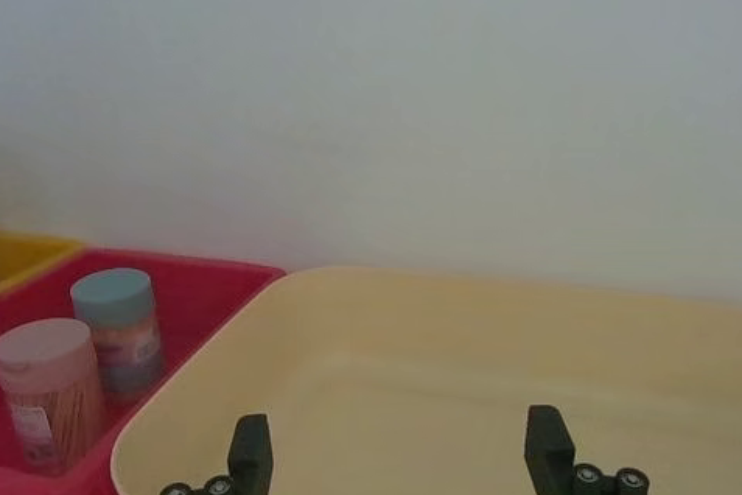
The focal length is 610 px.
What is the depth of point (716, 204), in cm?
36.1
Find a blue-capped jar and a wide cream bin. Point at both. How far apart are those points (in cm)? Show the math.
Blue-capped jar: pixel (111, 299), depth ≈ 37.8 cm
Wide cream bin: pixel (394, 382), depth ≈ 43.0 cm
Gap across the image ≈ 18.7 cm
Depth gap = 43.0 − 37.8 = 5.2 cm
Distance = √(gap across the image² + depth gap²) = √(18.7² + 5.2²) = 19.4 cm
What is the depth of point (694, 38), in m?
0.32
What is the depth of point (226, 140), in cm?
44.4
